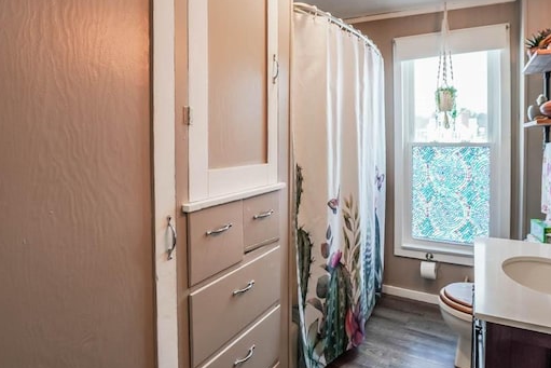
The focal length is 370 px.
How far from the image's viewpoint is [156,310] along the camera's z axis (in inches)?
40.8

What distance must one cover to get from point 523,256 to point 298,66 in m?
1.28

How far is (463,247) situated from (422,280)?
16.0 inches

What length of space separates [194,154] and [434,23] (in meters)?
2.42

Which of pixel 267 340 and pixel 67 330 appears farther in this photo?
pixel 267 340

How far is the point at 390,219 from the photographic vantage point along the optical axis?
3055 mm

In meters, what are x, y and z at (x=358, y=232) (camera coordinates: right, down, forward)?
(0.51, 0.29, 2.29)

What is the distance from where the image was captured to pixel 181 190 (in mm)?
1093

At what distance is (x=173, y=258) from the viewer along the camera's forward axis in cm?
107

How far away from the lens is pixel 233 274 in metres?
1.31

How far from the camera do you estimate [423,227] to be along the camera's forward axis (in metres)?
2.97

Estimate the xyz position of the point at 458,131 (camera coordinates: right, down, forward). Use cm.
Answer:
(138, -40, 278)

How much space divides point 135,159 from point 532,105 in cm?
245

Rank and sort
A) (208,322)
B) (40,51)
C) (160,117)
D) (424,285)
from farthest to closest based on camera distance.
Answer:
(424,285)
(208,322)
(160,117)
(40,51)

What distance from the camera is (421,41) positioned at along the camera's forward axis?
2.76m

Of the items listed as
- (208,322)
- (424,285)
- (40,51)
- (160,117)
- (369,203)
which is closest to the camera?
(40,51)

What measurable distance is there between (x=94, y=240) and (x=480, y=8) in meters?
2.88

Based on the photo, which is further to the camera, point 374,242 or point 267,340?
point 374,242

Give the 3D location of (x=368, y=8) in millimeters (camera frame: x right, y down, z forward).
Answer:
(706, -1337, 2787)

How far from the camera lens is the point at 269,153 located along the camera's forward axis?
1.51 metres

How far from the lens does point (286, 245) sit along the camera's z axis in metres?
1.69

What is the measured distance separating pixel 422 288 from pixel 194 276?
2.37m

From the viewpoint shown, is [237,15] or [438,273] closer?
[237,15]
